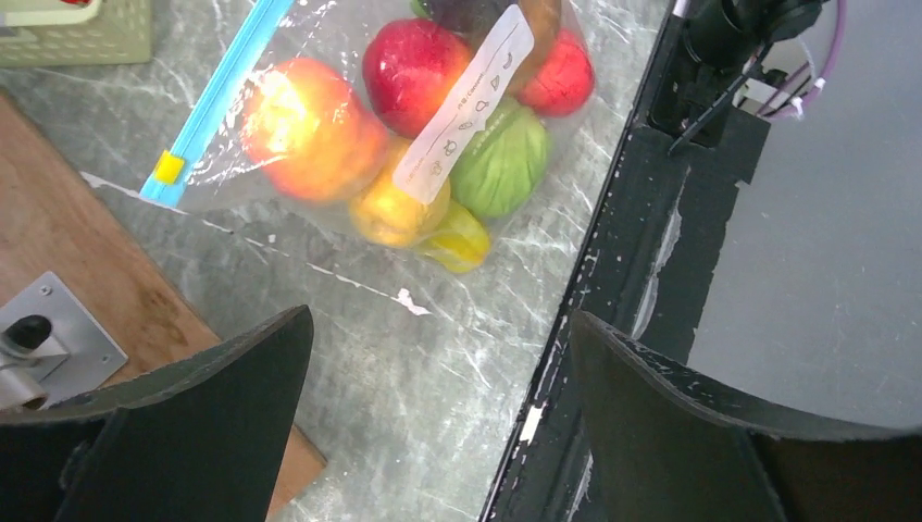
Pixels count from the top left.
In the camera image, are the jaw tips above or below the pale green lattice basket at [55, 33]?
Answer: The jaw tips appear below the pale green lattice basket at [55, 33] in the camera image.
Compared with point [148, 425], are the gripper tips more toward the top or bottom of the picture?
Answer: The gripper tips are nearer the top of the picture than point [148, 425].
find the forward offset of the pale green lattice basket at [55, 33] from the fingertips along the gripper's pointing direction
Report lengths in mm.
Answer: About 281 mm, forward only.
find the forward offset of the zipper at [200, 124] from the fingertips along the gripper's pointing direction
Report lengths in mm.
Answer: About 112 mm, forward only.
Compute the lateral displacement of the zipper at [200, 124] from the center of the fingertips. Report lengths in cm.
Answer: For the zipper at [200, 124]: 12.0 cm left.
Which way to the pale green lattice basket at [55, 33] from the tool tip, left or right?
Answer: I'm going with left.
